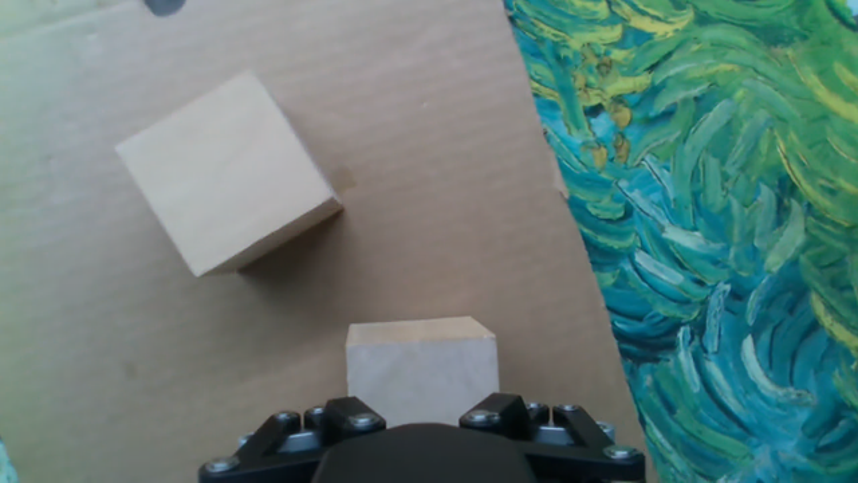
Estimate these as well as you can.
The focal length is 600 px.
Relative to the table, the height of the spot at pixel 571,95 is 0 millimeters.
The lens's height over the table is 305 millimeters.
